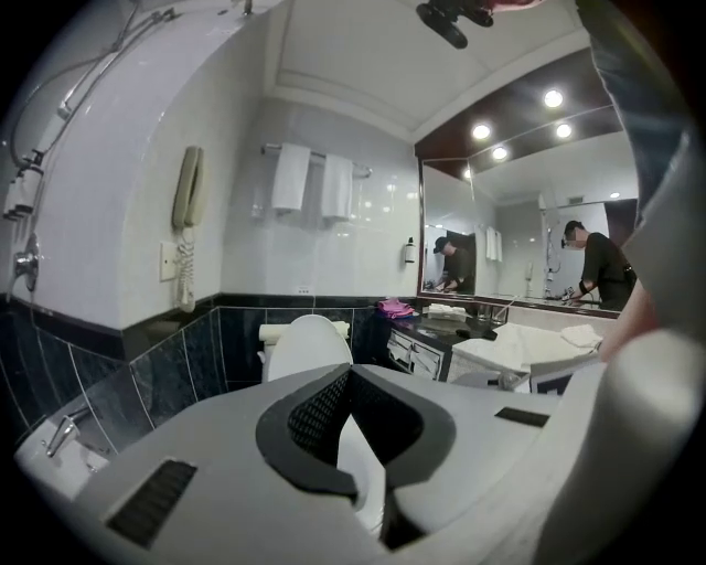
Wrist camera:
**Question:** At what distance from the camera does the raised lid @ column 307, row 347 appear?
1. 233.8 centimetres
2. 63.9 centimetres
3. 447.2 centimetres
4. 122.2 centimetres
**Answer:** 2

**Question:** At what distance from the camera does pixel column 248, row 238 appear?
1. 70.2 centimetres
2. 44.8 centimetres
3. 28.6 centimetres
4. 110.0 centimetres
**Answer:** 1

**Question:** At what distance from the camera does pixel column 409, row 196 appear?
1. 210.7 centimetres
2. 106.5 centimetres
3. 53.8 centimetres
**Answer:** 2

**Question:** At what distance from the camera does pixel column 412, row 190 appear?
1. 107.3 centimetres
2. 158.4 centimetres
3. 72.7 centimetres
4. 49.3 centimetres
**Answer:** 1

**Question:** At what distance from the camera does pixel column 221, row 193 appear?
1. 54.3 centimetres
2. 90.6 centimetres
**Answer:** 1

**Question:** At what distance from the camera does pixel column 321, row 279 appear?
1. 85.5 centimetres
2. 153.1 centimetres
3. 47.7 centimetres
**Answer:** 1

